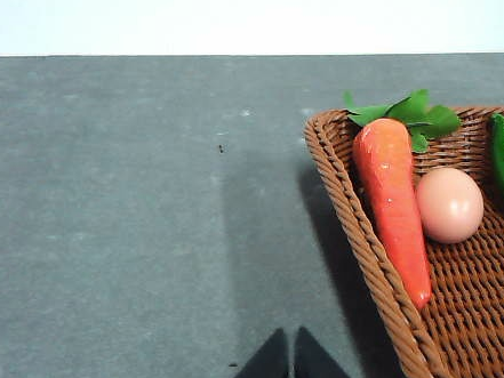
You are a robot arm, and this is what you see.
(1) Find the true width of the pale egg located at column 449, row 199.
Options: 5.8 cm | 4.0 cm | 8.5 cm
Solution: 4.0 cm
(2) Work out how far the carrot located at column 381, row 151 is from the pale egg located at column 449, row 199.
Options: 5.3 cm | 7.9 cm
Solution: 5.3 cm
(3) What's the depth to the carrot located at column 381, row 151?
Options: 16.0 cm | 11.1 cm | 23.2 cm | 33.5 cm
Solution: 33.5 cm
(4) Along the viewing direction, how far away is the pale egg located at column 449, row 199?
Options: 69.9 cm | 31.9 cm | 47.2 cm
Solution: 31.9 cm
